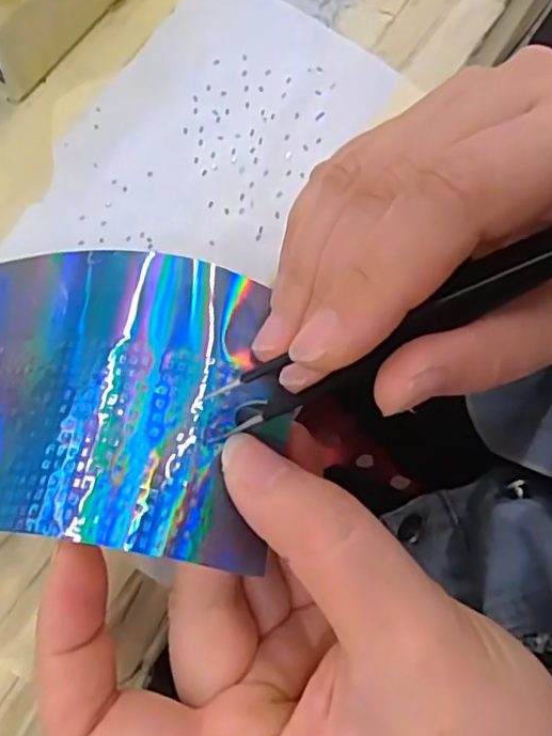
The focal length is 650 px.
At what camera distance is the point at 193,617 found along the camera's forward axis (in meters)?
0.15

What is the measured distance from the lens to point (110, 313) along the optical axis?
6.41 inches

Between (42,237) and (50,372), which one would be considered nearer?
(50,372)

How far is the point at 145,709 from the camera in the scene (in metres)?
0.14

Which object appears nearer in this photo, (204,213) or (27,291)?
(27,291)

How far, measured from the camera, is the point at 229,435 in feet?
0.50

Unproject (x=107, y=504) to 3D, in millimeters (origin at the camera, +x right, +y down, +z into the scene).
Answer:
(-37, 30, 141)

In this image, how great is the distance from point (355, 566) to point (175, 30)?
0.20 metres

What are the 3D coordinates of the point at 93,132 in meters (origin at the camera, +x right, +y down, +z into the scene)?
(-0.064, -0.082, 0.217)

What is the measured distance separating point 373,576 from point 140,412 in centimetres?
6.2

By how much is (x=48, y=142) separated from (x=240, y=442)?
0.440 ft

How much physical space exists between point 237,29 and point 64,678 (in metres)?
0.21

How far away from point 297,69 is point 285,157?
0.04m

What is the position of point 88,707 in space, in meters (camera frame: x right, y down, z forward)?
(-0.040, 0.071, 0.137)

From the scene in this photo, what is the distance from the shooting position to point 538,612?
0.29 metres

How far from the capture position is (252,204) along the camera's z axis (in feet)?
0.70

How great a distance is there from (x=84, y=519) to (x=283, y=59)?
17.5 cm

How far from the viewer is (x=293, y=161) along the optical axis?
0.22 meters

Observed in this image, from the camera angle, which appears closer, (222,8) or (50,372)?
(50,372)

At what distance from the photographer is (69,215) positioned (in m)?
0.21

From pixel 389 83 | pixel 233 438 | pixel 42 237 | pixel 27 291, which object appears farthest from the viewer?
pixel 389 83

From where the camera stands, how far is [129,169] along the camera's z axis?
21.3 cm

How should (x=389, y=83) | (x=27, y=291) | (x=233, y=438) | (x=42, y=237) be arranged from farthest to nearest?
(x=389, y=83), (x=42, y=237), (x=27, y=291), (x=233, y=438)
